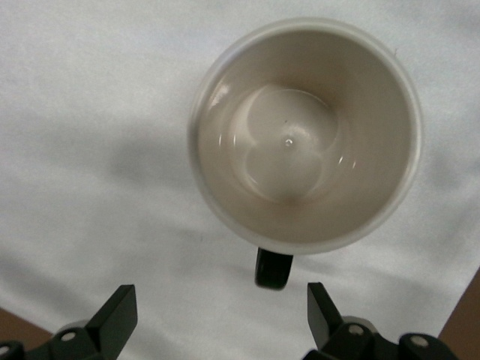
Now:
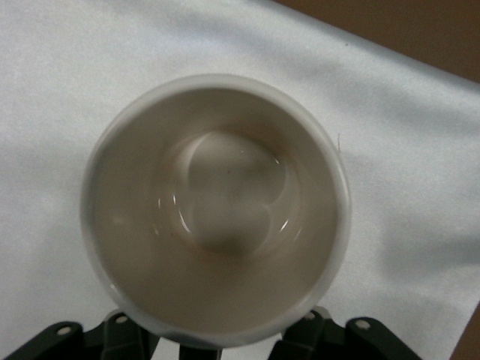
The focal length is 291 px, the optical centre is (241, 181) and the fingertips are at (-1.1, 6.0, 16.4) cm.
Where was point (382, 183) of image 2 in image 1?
[437, 97]
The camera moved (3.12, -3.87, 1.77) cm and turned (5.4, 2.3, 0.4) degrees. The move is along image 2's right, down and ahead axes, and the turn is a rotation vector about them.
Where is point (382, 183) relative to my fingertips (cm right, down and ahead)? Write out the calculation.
In image 1: (437, 97)
Lens distortion: small
Corrected for the turn = (437, 97) rotated by (-5.4, -2.3, -0.4) degrees = (416, 126)
Shift in y = 126 - 183 = -57 px
Pixels from centre = 126 - 181 = -55 px
Depth = (focal length × move down - pixels from centre × move ahead) / shift = (291 × (-3.87) - (-55) × 1.77) / (-57) = (-1126.17 - (-97.35)) / (-57) = -1028.82 / (-57) = 18.0 cm
Right of the camera = (x - centre x) × depth / focal length = (382 - 241) × 18.0 / 291 = 8.7 cm
Down from the camera = (y - centre y) × depth / focal length = (183 - 181) × 18.0 / 291 = 0.1 cm
Offset = (right, down, depth) - fingertips = (8.7, 0.1, 18.0) - (-1.1, 6.0, 16.4) = (9.8, -5.9, 1.6) cm
Is that point where the fingertips would close? no
